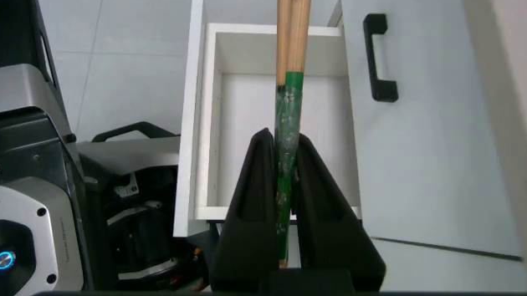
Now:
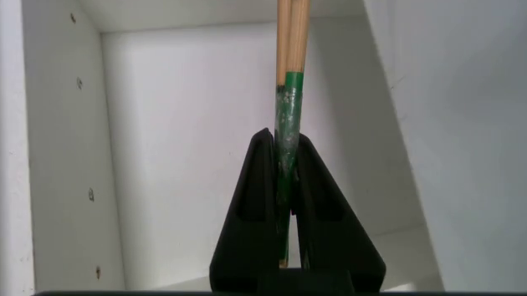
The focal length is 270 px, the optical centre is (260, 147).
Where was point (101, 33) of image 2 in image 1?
[223, 74]
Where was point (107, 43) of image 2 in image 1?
[225, 80]
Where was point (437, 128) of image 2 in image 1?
[361, 136]
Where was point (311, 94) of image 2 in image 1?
[333, 120]
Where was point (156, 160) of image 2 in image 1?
[241, 145]
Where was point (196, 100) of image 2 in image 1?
[266, 116]
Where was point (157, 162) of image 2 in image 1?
[241, 146]
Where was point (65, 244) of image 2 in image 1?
[210, 166]
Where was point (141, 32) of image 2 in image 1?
[242, 75]
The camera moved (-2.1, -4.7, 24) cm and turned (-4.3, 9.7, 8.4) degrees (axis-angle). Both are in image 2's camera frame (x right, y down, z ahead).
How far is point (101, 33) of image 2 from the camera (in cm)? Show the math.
Match in image 1: (223, 74)
Lens distortion: small
Without the rotation = (223, 74) rotated by (4.3, -9.7, -8.4) degrees = (161, 58)
Parallax in x = 161 - 101 = 60 px
Pixels from centre = 161 - 260 = -99 px
Depth = (focal length * move right - pixels from centre * move ahead) / parallax = (270 * (-2.1) - (-99) * 24) / 60 = (-567 - (-2376)) / 60 = 1809 / 60 = 30.1 cm
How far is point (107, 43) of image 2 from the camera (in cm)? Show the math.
Match in image 1: (225, 80)
Lens distortion: small
Without the rotation = (225, 80) rotated by (4.3, -9.7, -8.4) degrees = (164, 65)
Parallax in x = 164 - 107 = 57 px
Pixels from centre = 164 - 260 = -96 px
Depth = (focal length * move right - pixels from centre * move ahead) / parallax = (270 * (-2.1) - (-96) * 24) / 57 = (-567 - (-2304)) / 57 = 1737 / 57 = 30.5 cm
